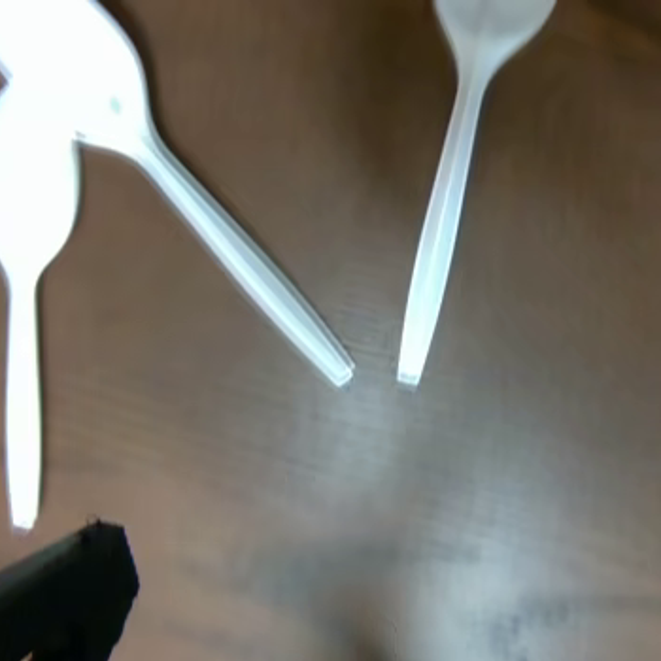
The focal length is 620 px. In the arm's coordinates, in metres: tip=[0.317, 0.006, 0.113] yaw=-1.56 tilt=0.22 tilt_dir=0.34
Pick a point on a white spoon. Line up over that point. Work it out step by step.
White spoon: at (25, 161)
Going straight down, the gripper lands at: (434, 352)
Offset right in the image ≈ -0.140 m
Offset up in the image ≈ 0.064 m
Image right, in the arm's axes = (cos(yaw), sin(yaw)) = (cos(-1.56), sin(-1.56)) = (0.011, -1.000)
Image up, in the arm's axes = (-sin(yaw), cos(yaw)) = (1.000, 0.011)
Move = offset right × image right + offset up × image up = -0.140 × (0.011, -1.000) + 0.064 × (1.000, 0.011) = (0.062, 0.141) m
Target = tip + move = (0.317, 0.006) + (0.062, 0.141) = (0.379, 0.147) m
Length of the move = √(0.062² + 0.141²) = 0.154 m
Lined up already (within 0.02 m)? 0.154 ≥ 0.02, so no
